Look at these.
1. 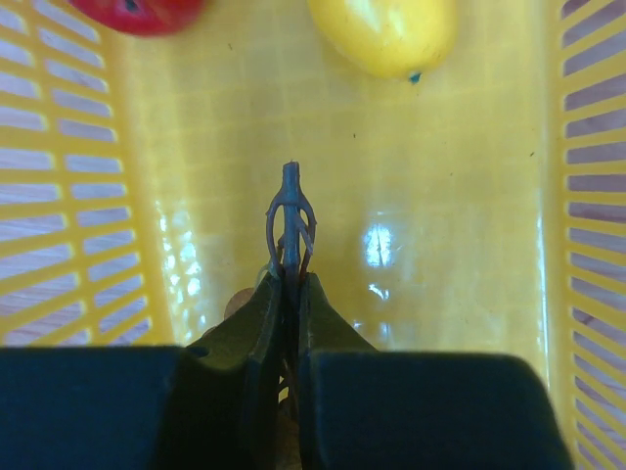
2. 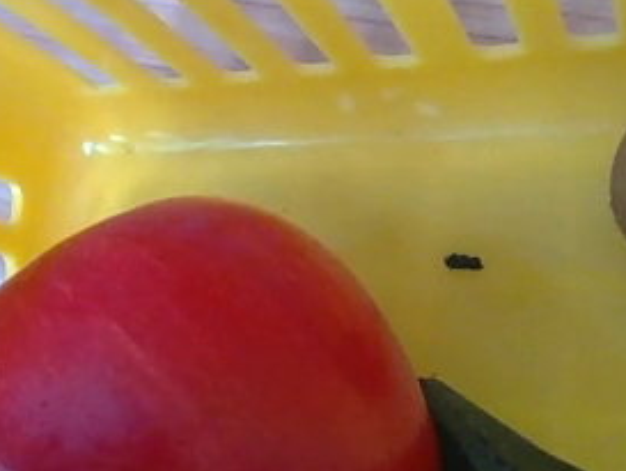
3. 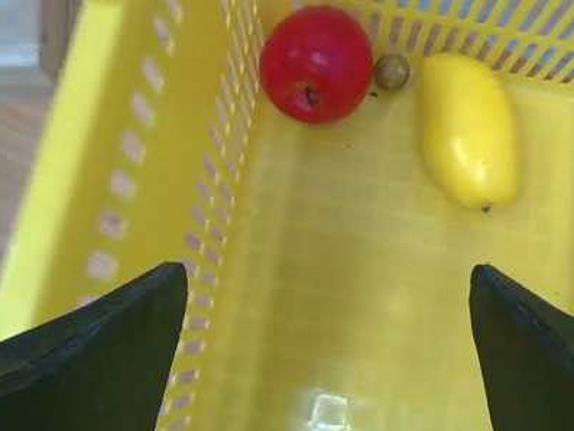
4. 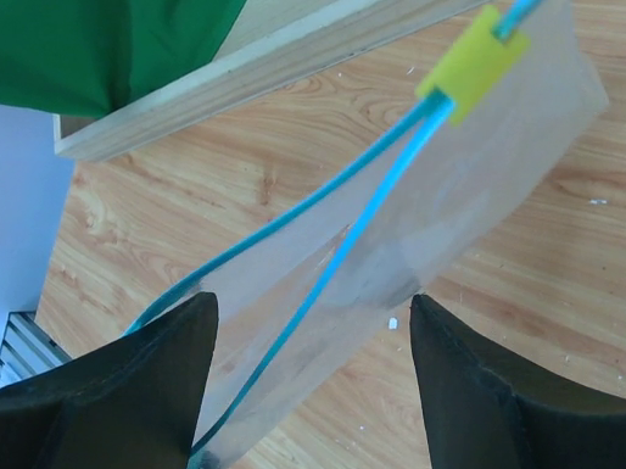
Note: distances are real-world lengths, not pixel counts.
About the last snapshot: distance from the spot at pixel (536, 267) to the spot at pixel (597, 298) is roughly 3.9 centimetres
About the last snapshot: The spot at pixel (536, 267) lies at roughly 29.8 centimetres from the camera.
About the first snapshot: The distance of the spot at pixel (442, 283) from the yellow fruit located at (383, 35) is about 14.3 centimetres.
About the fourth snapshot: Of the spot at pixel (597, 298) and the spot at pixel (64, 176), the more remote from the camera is the spot at pixel (64, 176).
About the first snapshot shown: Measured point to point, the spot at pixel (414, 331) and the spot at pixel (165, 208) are 17.6 centimetres apart.
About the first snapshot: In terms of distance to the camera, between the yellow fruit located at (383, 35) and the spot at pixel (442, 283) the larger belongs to the spot at pixel (442, 283).
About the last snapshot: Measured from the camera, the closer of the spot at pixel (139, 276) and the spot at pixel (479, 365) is the spot at pixel (479, 365).
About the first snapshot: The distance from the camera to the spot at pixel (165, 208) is 24.0 centimetres.
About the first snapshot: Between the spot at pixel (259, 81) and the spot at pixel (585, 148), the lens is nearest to the spot at pixel (585, 148).
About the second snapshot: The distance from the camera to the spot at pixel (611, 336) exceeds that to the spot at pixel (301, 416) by 4.8 centimetres.
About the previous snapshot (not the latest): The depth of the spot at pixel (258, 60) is 39.6 centimetres.
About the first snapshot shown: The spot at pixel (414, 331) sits 23.8 centimetres from the camera.
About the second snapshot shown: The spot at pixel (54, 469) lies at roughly 8.8 centimetres from the camera.
